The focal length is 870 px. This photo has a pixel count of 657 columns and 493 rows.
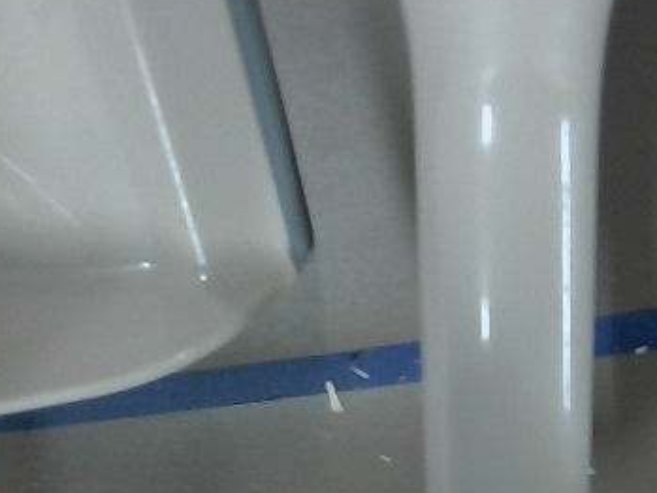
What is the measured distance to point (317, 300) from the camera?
0.612ft

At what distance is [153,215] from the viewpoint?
0.184 meters

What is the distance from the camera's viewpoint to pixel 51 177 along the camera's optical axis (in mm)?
184

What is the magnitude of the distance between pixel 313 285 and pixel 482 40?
85 mm

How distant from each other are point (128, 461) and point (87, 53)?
9.6 cm

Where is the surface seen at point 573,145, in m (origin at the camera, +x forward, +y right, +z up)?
(0.113, 0.032, 0.013)

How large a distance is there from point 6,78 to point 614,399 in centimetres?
14.0

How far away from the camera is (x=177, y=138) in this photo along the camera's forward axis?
0.577ft

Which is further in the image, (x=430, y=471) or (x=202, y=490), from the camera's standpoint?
(x=202, y=490)

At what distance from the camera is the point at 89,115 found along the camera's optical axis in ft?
0.583

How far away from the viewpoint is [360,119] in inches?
6.67

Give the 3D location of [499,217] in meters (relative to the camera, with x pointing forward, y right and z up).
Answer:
(0.113, 0.022, 0.004)

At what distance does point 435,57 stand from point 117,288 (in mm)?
101

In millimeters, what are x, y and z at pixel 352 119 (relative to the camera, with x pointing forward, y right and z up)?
(170, 5, 24)

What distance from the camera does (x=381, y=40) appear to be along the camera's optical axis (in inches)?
6.42

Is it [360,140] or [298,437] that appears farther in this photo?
[298,437]

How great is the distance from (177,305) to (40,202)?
0.034 m

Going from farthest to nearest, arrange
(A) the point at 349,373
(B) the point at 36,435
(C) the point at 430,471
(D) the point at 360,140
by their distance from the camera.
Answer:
(B) the point at 36,435, (A) the point at 349,373, (D) the point at 360,140, (C) the point at 430,471

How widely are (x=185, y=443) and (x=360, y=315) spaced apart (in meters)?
0.055

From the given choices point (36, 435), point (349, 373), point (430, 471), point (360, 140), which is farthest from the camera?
point (36, 435)

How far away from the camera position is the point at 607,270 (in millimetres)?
173

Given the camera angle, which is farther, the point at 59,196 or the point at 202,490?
the point at 202,490

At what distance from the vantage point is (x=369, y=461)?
202 millimetres
